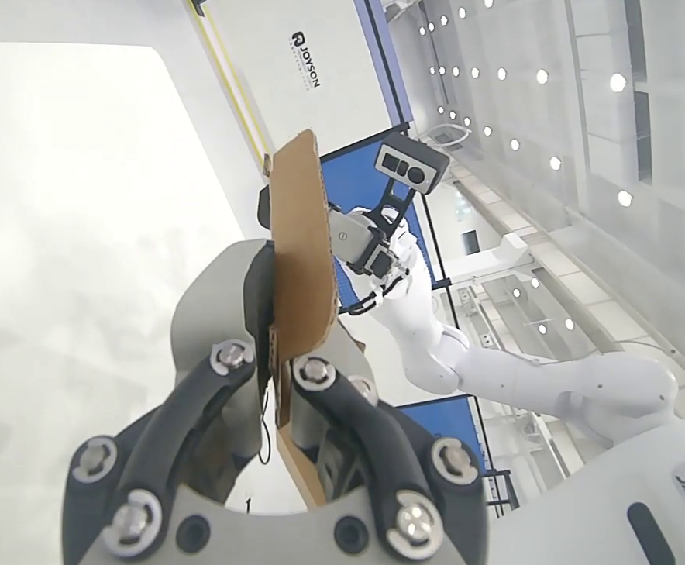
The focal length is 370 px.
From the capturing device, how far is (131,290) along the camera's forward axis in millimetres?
374

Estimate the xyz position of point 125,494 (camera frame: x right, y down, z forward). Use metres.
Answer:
(-0.037, 0.037, 0.058)

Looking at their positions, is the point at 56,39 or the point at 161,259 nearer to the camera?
the point at 161,259

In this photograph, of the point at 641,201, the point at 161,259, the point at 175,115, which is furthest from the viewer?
the point at 641,201

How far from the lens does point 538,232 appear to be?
627.7cm

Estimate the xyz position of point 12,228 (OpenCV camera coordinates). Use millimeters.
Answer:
(-263, -43, 251)

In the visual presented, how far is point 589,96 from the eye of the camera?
4.762 metres

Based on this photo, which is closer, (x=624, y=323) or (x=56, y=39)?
(x=56, y=39)

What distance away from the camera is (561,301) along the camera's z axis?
5.744 m

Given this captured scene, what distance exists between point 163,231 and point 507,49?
672.4 centimetres

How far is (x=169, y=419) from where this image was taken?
0.072m

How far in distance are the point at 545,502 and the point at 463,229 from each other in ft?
21.580

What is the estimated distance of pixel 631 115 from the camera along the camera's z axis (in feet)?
14.208

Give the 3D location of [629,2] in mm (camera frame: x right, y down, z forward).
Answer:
(2875, -2775, 3808)

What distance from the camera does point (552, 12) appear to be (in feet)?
15.354

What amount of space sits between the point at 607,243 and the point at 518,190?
176.4 cm

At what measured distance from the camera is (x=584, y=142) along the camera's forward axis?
5086mm

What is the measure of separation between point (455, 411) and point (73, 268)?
4080 millimetres

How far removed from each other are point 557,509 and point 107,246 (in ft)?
1.945

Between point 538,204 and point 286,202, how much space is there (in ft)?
22.701

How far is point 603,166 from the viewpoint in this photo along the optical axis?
4968 mm

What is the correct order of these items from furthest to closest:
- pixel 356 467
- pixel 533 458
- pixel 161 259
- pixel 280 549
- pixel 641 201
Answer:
pixel 533 458, pixel 641 201, pixel 161 259, pixel 356 467, pixel 280 549
